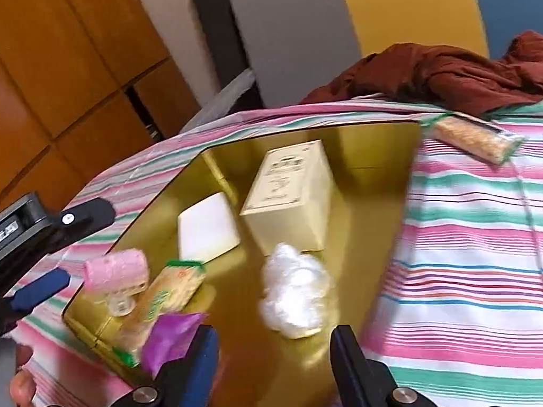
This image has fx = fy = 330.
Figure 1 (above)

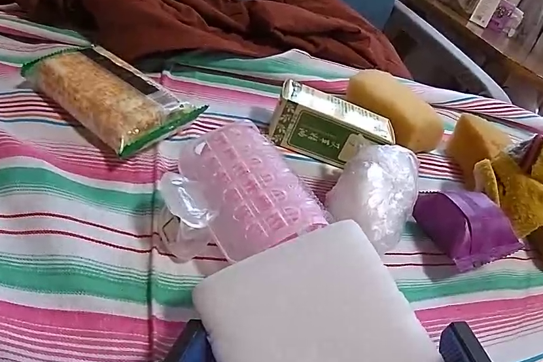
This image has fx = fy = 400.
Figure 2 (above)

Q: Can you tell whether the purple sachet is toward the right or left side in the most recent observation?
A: Right
